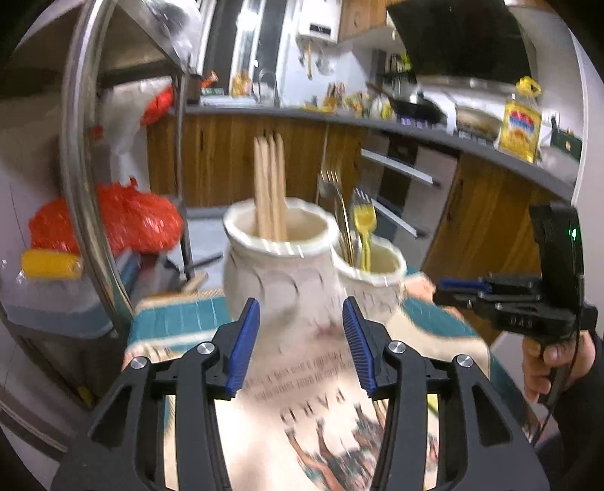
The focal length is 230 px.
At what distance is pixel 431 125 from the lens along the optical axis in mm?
1030

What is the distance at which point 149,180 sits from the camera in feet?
4.144

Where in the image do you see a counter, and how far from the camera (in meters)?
(415,128), 0.733 meters

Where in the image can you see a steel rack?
(79, 159)

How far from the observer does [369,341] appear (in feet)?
0.264

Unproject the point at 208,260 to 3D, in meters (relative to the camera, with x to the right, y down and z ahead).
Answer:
(-0.335, 0.045, 0.813)

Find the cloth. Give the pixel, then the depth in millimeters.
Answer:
(302,397), 179 millimeters

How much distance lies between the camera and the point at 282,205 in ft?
0.667

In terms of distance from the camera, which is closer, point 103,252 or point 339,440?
point 339,440

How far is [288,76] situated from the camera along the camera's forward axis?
5.388 feet

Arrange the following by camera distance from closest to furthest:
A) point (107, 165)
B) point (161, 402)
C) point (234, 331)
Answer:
point (161, 402), point (234, 331), point (107, 165)

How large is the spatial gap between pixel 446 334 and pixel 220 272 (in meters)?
1.040

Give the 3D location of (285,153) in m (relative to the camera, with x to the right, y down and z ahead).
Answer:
(-0.090, -0.641, 1.486)

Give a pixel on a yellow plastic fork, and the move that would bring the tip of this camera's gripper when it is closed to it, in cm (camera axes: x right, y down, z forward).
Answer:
(364, 227), offset (7.0, -5.7, 11.0)

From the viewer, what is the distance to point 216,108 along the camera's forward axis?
3.851ft

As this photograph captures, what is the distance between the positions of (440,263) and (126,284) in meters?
0.897

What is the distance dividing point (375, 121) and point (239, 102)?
4.173ft

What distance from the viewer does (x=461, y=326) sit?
265 millimetres

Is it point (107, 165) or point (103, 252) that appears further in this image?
point (107, 165)

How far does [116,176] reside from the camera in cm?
77.4

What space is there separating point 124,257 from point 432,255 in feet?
2.980
